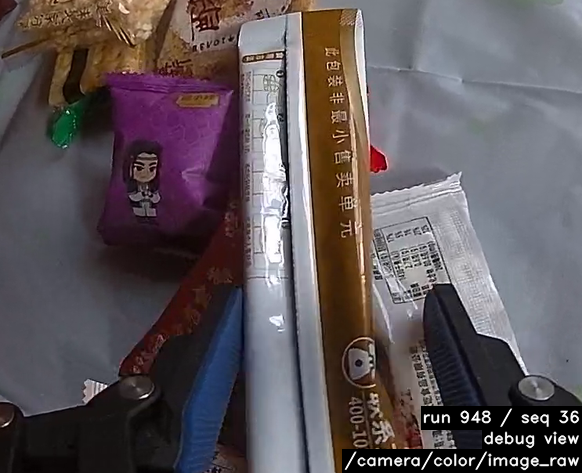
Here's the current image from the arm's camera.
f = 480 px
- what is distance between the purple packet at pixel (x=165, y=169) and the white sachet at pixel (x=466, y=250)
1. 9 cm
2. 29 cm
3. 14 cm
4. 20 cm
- 1
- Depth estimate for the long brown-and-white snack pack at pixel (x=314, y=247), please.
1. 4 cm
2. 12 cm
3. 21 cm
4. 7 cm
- 2
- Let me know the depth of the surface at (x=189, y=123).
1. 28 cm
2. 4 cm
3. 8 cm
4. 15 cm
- 4
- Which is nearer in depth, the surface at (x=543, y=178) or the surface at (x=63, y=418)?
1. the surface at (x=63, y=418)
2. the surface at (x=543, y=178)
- 1
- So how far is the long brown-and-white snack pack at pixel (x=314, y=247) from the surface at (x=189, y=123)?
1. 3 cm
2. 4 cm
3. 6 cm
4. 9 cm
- 3
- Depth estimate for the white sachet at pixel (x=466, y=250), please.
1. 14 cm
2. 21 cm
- 1
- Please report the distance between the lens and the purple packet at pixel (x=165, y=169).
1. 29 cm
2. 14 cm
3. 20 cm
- 2
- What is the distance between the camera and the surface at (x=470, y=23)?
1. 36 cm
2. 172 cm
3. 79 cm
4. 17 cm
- 4
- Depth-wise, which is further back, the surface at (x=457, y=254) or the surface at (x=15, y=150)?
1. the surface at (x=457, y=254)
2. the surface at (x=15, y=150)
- 2
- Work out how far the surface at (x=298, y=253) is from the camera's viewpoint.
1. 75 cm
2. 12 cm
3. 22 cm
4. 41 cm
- 2
